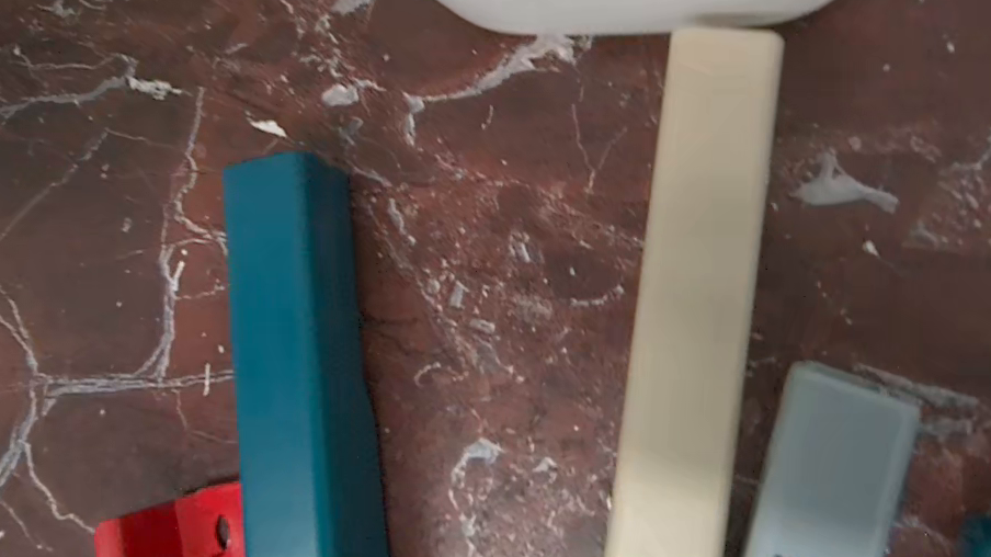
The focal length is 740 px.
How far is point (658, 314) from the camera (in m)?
0.176
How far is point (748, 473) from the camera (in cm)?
19.7
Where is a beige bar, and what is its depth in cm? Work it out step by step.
Location: (663, 553)
Opposite edges: (633, 338), (746, 351)
Span in pixels = sqrt((746 - 633)**2 + (351 - 338)**2) = 114 px
Physical span ~ 2.6 cm
Distance from the camera = focal length * physical span / span in pixels = 740 * 2.6 / 114 = 16.9 cm
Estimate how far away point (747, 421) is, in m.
0.199
